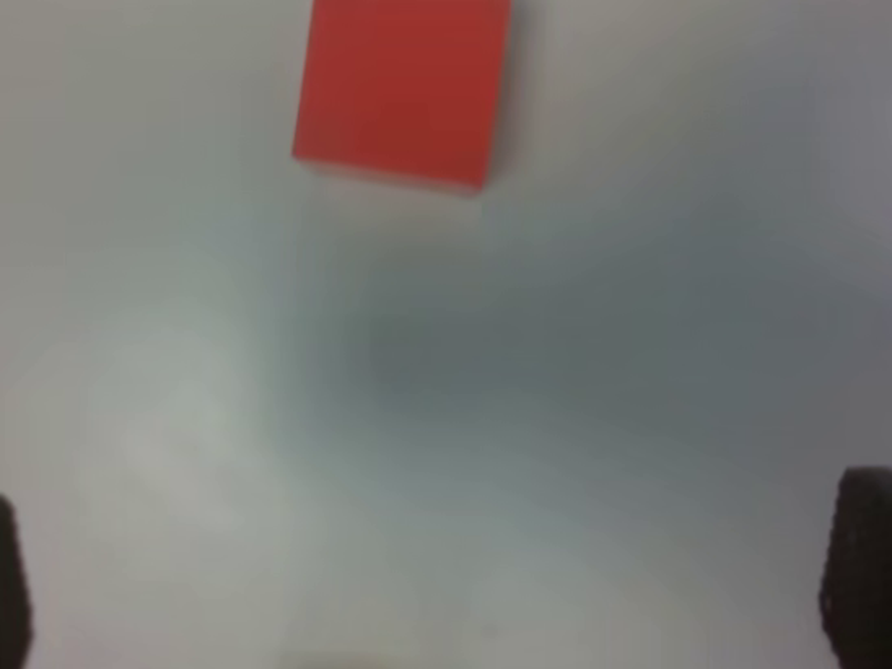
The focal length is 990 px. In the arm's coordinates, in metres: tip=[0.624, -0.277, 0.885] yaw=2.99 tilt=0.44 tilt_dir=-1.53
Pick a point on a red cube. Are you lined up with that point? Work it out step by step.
Red cube: pixel (402, 72)
Spot straight below the gripper: (417, 426)
Gap right in the image ≈ -0.002 m
Gap up in the image ≈ 0.074 m
Image right, in the arm's axes = (cos(yaw), sin(yaw)) = (cos(2.99), sin(2.99)) = (-0.989, 0.151)
Image up, in the arm's axes = (-sin(yaw), cos(yaw)) = (-0.151, -0.989)
Move = gap right × image right + gap up × image up = -0.002 × (-0.989, 0.151) + 0.074 × (-0.151, -0.989) = (-0.009, -0.073) m
Target = tip + move = (0.624, -0.277) + (-0.009, -0.073) = (0.615, -0.350) m
Distance to move = √((-0.009)² + (-0.073)²) = 0.074 m
Lined up (within 0.02 m)? 0.074 ≥ 0.02, so no
